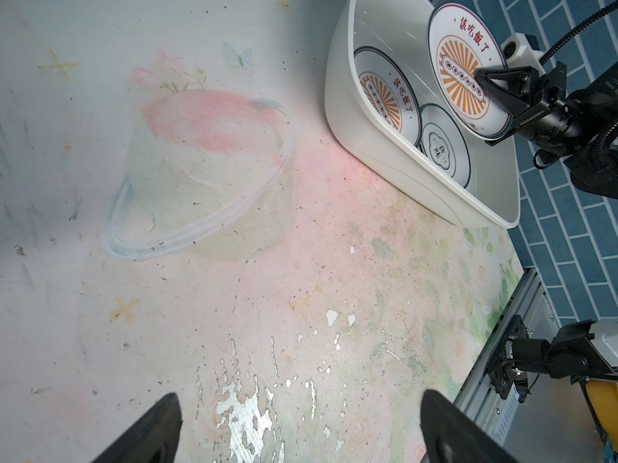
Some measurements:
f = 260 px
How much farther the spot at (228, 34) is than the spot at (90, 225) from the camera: 12 centimeters.
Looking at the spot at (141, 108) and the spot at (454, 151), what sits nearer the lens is the spot at (141, 108).
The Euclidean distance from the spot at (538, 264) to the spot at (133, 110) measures 97 centimeters.
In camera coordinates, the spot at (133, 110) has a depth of 26 centimeters.
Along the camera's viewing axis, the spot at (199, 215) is 27 centimeters out.
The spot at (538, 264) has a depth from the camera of 75 centimeters.
